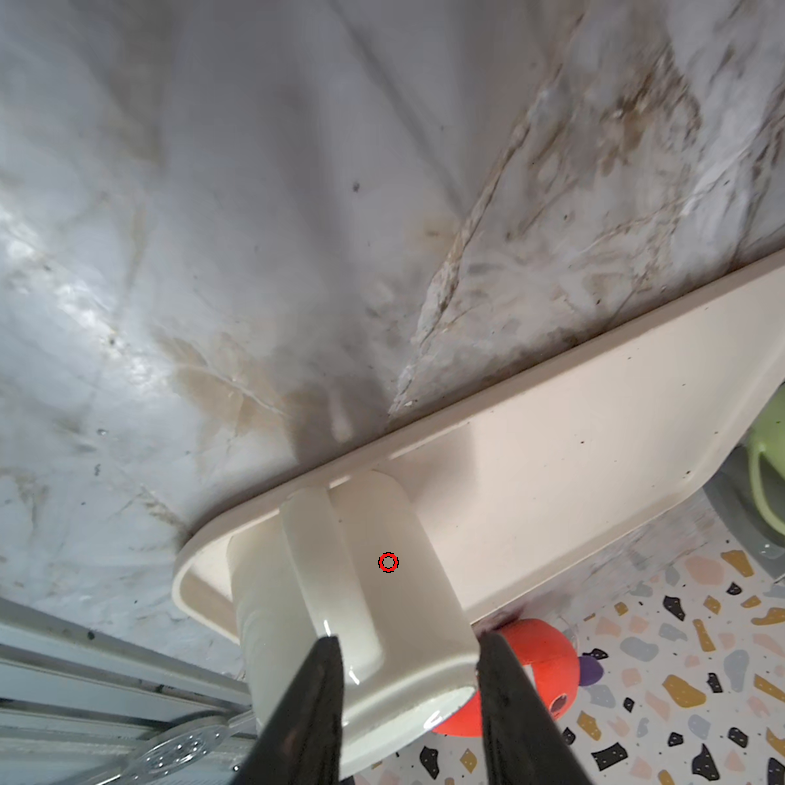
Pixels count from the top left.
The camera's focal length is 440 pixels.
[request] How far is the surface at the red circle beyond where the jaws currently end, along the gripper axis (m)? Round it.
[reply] 0.06 meters
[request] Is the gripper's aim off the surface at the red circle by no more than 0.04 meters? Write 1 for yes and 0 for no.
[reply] 1
